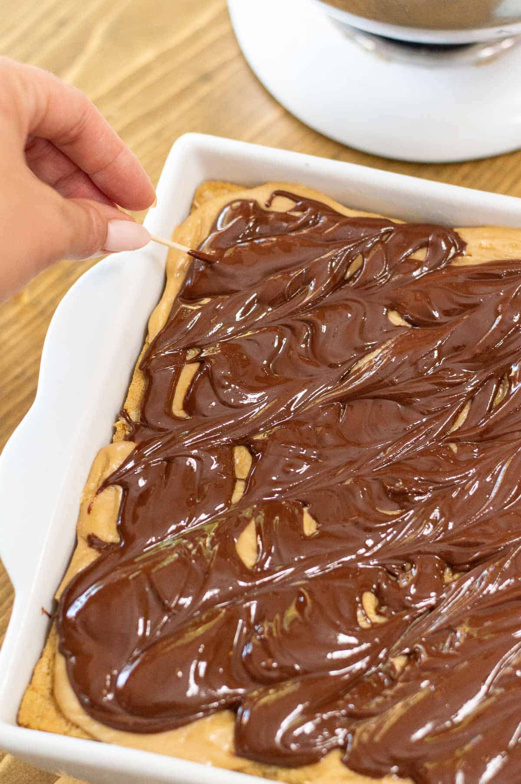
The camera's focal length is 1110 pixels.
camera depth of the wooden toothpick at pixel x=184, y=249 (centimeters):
40.7
